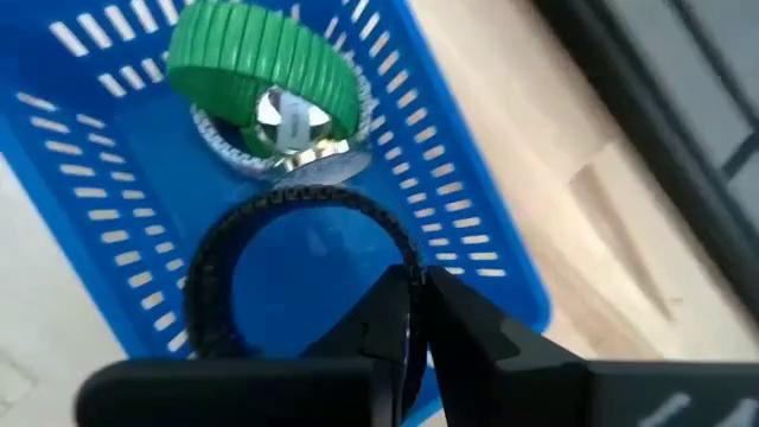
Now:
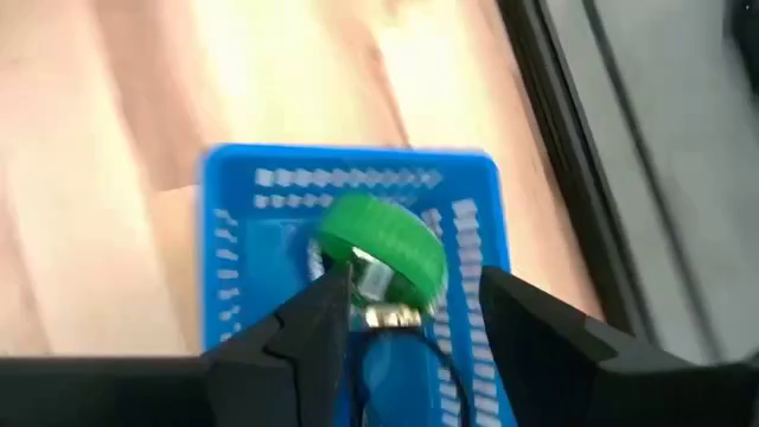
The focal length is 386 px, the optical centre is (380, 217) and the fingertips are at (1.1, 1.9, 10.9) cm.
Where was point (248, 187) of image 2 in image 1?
[68, 61]
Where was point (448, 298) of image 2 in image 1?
[392, 130]
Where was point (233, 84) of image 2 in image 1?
out of view
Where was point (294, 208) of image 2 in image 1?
[160, 80]
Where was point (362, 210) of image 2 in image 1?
[201, 16]
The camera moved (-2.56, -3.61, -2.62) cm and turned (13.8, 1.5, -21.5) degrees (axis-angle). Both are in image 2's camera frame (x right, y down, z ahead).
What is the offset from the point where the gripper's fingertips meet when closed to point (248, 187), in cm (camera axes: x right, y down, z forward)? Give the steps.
Same point in image 1: (68, 61)
Lens distortion: small
With the camera's turn undone = (68, 61) rotated by (-13.8, -1.5, 21.5) degrees = (139, 63)
Shift in y = 63 - 187 = -124 px
Pixels from centre = 63 - 217 = -154 px
Depth = (focal length × move down - pixels from centre × move ahead) / shift = (386 × (-3.61) - (-154) × (-2.62)) / (-124) = (-1393.46 - 403.48) / (-124) = -1796.94 / (-124) = 14.5 cm
Right of the camera = (x - centre x) × depth / focal length = (248 - 380) × 14.5 / 386 = -5.0 cm
Down from the camera = (y - centre y) × depth / focal length = (187 - 217) × 14.5 / 386 = -1.1 cm
From the fingertips = (right, down, depth) - fingertips = (-5.0, -1.1, 14.5) - (1.1, 1.9, 10.9) = (-6.1, -3.0, 3.6) cm
Would closing now pinch that exact spot? no
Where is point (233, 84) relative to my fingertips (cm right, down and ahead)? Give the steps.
Same point in image 1: out of view, so can't triangulate
Depth by eye ≈ 18.2 cm
Right of the camera = (x - centre x) × depth / focal length = (233 - 380) × 18.2 / 386 = -6.9 cm
Down from the camera = (y - centre y) × depth / focal length = (84 - 217) × 18.2 / 386 = -6.3 cm
From the fingertips = (right, down, depth) - fingertips = (-6.9, -6.3, 18.2) - (1.1, 1.9, 10.9) = (-8.0, -8.2, 7.3) cm
Would closing now pinch that exact spot? no
